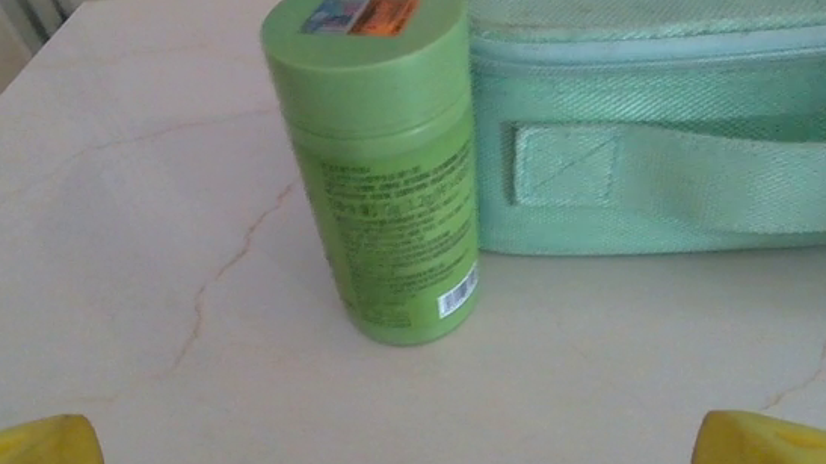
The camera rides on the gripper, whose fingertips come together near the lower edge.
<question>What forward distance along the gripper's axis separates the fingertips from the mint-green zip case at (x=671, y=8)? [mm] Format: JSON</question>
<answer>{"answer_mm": 96}</answer>
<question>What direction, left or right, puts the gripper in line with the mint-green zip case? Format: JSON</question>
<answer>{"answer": "right"}</answer>
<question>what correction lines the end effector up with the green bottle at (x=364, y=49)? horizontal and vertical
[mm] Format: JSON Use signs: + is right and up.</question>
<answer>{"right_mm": -6, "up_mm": 50}</answer>
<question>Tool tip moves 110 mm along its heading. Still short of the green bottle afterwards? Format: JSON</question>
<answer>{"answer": false}</answer>
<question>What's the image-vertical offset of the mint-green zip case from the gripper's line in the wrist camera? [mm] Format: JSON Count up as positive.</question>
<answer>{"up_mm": 56}</answer>
